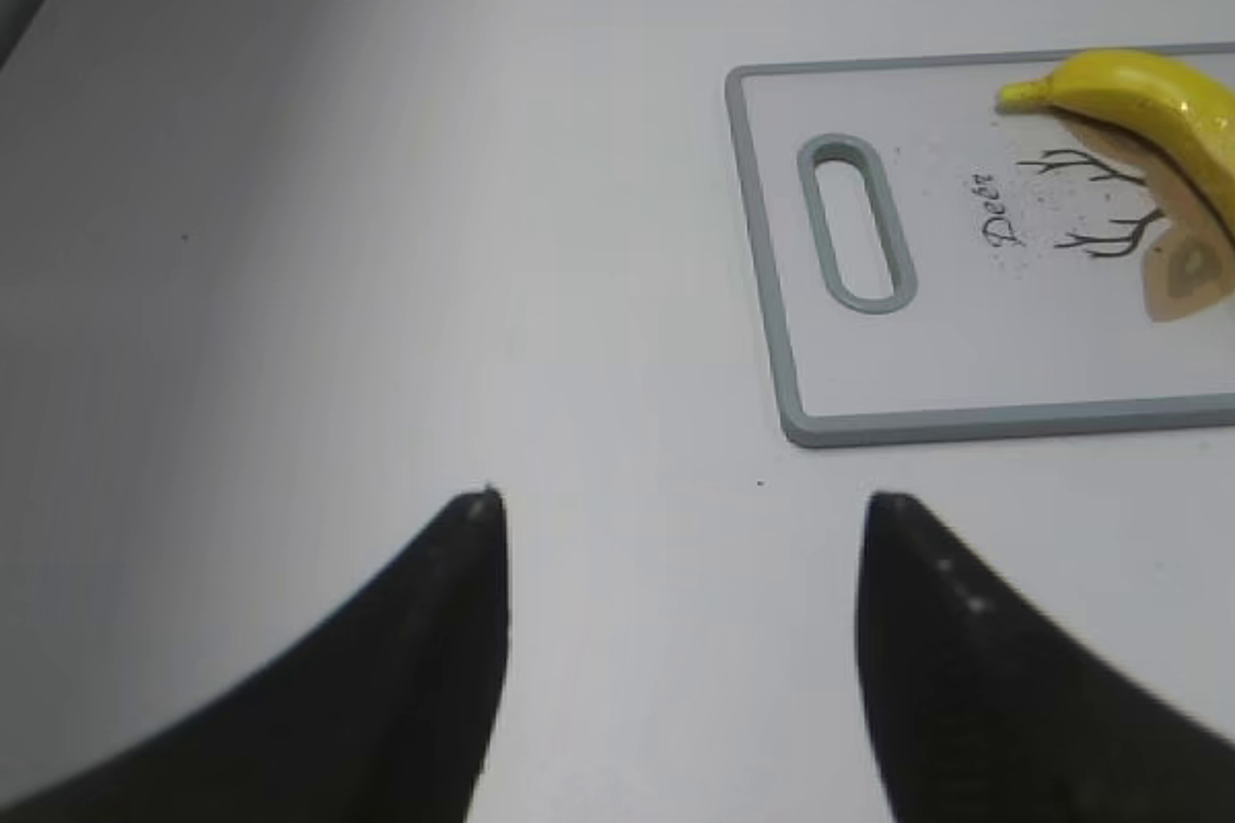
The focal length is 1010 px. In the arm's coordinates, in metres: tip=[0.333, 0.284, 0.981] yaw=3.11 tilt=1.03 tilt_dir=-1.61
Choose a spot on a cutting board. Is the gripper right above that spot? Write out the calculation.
Cutting board: at (976, 272)
Spot straight below the gripper: below the image
Error right in the image: about 0.136 m
Error up in the image: about 0.235 m
Image right, in the arm's axes = (cos(yaw), sin(yaw)) = (cos(3.11), sin(3.11)) = (-1.000, 0.032)
Image up, in the arm's axes = (-sin(yaw), cos(yaw)) = (-0.032, -1.000)
Move = error right * image right + error up * image up = 0.136 * (-1.000, 0.032) + 0.235 * (-0.032, -1.000) = (-0.144, -0.231) m
Goal = tip + move = (0.333, 0.284) + (-0.144, -0.231) = (0.189, 0.053) m
Length of the move = sqrt((-0.144)^2 + (-0.231)^2) = 0.272 m
Lined up (within 0.02 m)? 0.272 >= 0.02, so no
